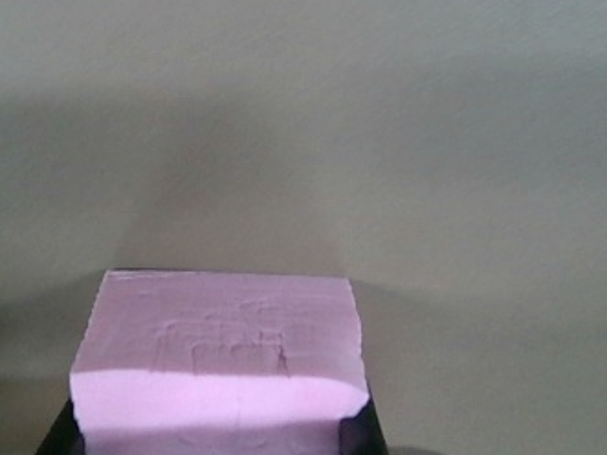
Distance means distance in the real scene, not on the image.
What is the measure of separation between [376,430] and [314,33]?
3.67 inches

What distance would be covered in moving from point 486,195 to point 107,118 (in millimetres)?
99

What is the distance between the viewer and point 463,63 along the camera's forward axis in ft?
0.582

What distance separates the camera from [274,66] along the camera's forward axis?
0.174 m

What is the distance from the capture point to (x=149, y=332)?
14.6 cm

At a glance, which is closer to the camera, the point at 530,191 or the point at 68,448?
the point at 68,448

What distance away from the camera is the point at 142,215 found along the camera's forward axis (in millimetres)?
182

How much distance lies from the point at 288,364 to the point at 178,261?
0.062 metres

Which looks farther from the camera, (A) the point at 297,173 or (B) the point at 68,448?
(A) the point at 297,173

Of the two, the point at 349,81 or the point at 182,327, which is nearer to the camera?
the point at 182,327

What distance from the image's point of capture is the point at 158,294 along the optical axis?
166 millimetres

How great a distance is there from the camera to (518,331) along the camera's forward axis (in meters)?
0.199

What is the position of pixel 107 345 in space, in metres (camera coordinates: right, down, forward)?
(-0.038, 0.023, 0.139)

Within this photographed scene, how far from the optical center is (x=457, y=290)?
19.4 cm

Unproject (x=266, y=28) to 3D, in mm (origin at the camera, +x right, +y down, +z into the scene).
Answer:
(-9, -49, 172)

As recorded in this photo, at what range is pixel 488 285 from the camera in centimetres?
19.5

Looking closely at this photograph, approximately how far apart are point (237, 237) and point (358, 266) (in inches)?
1.30

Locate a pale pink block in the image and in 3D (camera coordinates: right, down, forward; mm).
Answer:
(213, 435), at (-16, 37, 131)
